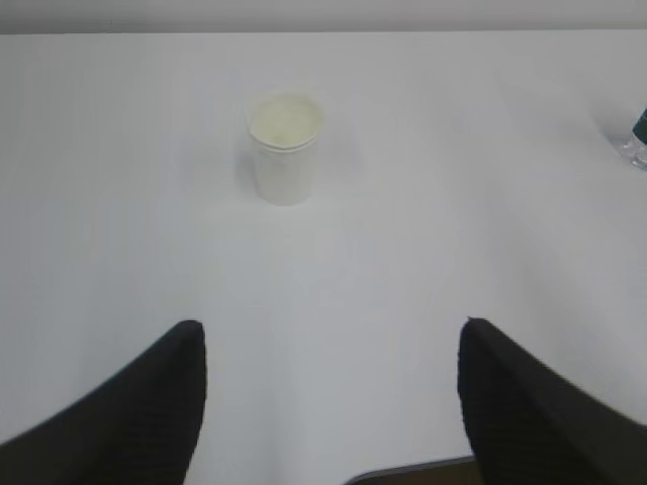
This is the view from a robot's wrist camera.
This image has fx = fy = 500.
Comparing point 312,391 and point 108,169, the smaller distance from the camera belongs to point 312,391.
The picture puts point 382,337 at a depth of 0.397 metres.
Seen from the camera, point 522,153 lies at a depth of 0.555 metres.
The camera is separated from point 38,325 by 0.385 metres.
